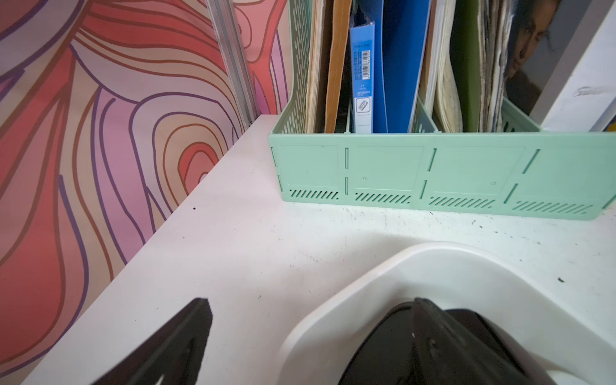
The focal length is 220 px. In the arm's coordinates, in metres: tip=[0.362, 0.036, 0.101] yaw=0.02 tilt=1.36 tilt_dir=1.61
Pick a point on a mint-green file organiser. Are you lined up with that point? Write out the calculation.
Mint-green file organiser: pixel (527, 171)
Going straight down, the gripper lands at: (321, 372)
Gap right in the image ≈ 0.192 m
Gap up in the image ≈ 0.115 m
Image right, in the arm's axes = (cos(yaw), sin(yaw)) = (cos(0.02), sin(0.02)) = (1.000, 0.020)
Image up, in the arm's axes = (-sin(yaw), cos(yaw)) = (-0.020, 1.000)
Move = gap right * image right + gap up * image up = 0.192 * (1.000, 0.020) + 0.115 * (-0.020, 1.000) = (0.190, 0.119) m
Goal = tip + move = (0.362, 0.036) + (0.190, 0.119) = (0.552, 0.155) m
Length of the move = sqrt(0.190^2 + 0.119^2) = 0.224 m
Lined up (within 0.02 m)? 0.224 >= 0.02, so no
